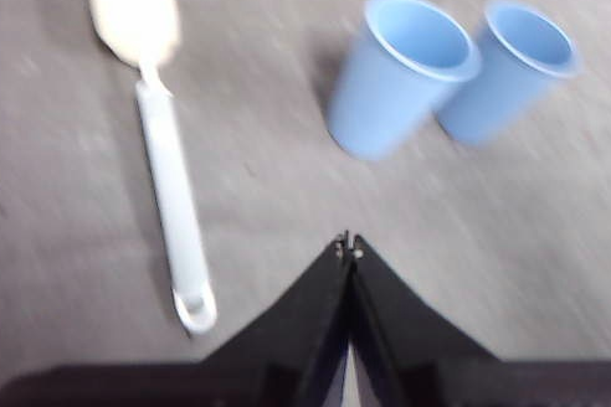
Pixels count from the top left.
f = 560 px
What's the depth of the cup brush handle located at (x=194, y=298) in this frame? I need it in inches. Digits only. 12.1
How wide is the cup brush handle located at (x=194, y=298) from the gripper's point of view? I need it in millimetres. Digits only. 19
